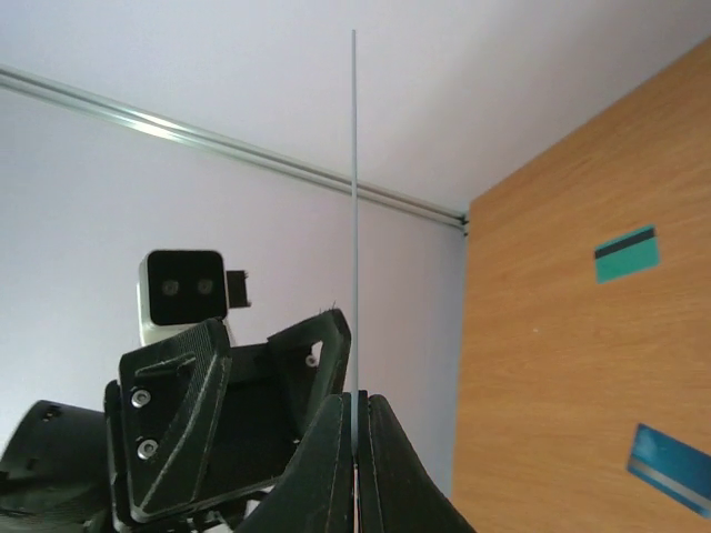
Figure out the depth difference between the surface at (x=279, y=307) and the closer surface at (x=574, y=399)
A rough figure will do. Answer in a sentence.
Relative to the surface at (x=574, y=399), the surface at (x=279, y=307) is further back by 252 mm.
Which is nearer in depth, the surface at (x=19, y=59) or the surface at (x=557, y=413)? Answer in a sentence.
When the surface at (x=19, y=59) and the surface at (x=557, y=413) are compared by distance to the camera, the closer is the surface at (x=557, y=413).
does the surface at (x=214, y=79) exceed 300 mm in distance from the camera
Yep
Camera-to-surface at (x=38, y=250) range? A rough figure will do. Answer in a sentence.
Along the camera's viewing axis, the surface at (x=38, y=250) is 684 mm out.
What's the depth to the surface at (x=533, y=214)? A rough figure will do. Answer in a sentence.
The surface at (x=533, y=214) appears at a camera distance of 722 mm.
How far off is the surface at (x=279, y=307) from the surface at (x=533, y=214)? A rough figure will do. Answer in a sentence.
Between the surface at (x=533, y=214) and the surface at (x=279, y=307), the distance is 470 mm.
